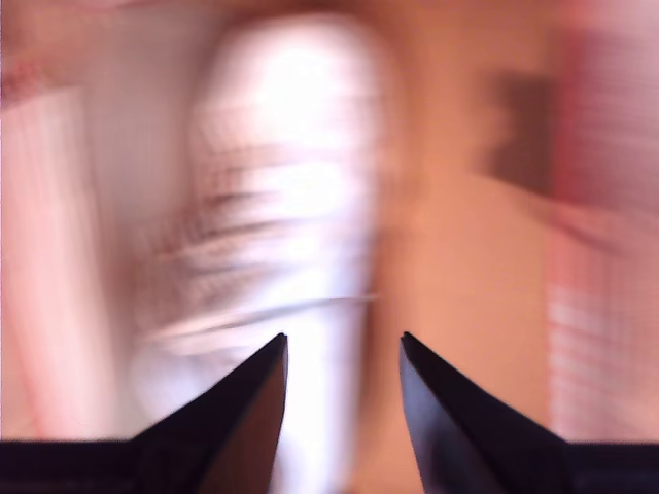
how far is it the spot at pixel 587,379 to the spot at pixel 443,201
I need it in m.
Around 0.107 meters.

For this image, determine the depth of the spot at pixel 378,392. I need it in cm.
Close to 27.9 centimeters.

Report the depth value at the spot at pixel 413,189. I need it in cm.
24.4 centimeters, roughly.

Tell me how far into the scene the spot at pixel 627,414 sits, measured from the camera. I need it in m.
It's about 0.216 meters away.

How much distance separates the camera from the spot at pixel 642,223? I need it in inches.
It's 7.9 inches away.

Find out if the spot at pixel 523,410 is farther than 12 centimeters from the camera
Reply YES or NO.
YES

